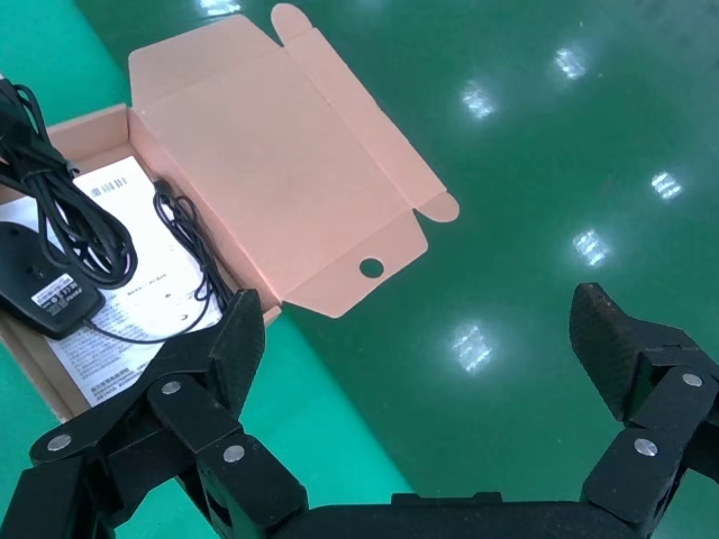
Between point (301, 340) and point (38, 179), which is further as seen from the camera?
point (301, 340)

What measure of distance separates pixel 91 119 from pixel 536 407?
54.6 cm

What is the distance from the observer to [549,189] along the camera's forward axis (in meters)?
0.640

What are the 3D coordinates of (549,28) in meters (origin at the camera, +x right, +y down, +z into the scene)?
(0.287, -0.363, 0.724)

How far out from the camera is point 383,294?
0.539m

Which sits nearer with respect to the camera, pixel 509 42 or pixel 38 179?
pixel 38 179

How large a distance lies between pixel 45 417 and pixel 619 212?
0.688m

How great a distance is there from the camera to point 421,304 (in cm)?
54.8

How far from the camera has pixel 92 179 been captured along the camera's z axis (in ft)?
1.587

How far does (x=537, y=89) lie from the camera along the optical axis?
684 millimetres

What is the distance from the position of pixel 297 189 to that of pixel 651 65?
2.077ft

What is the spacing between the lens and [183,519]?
0.392 meters

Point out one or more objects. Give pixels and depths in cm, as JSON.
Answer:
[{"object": "box", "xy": [276, 168], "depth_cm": 49.2}]

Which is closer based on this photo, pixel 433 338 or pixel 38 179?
pixel 38 179

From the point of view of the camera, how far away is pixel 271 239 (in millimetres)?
461

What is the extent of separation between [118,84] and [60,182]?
246 mm

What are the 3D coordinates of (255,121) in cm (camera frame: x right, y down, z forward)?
(-10.5, -15.0, 50.4)

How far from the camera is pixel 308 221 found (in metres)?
0.481
